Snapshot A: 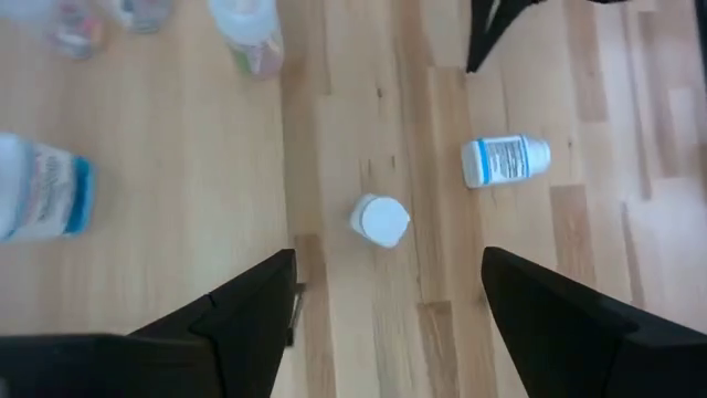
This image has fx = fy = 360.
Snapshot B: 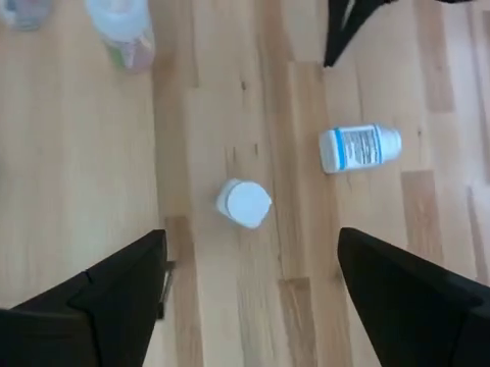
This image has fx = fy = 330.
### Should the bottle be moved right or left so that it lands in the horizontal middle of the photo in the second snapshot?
Left.

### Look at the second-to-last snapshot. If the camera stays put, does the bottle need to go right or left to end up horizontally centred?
Left.

